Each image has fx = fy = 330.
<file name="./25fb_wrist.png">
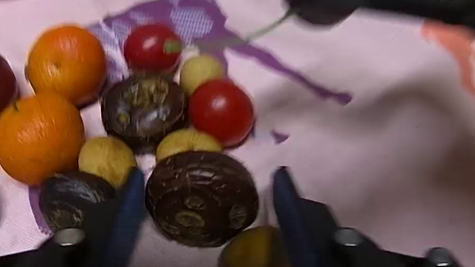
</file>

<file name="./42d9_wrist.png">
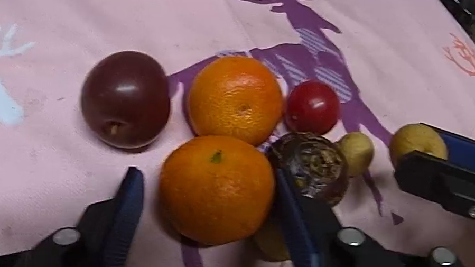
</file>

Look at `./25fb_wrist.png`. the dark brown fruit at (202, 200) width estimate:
40 mm
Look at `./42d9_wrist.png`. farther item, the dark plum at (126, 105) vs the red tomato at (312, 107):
the red tomato
